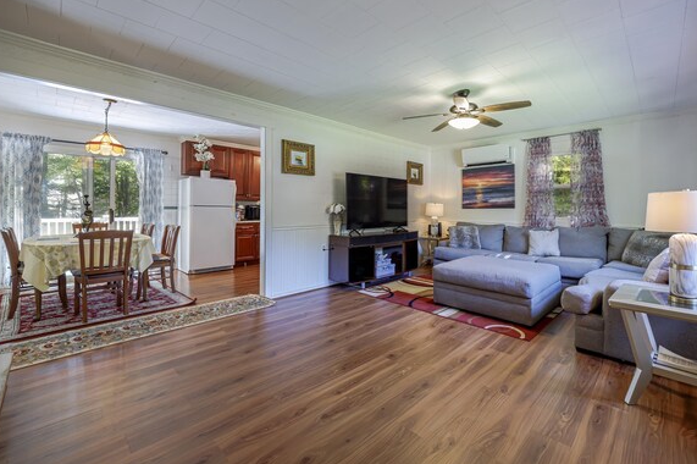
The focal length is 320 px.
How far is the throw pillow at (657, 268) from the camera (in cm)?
244.5
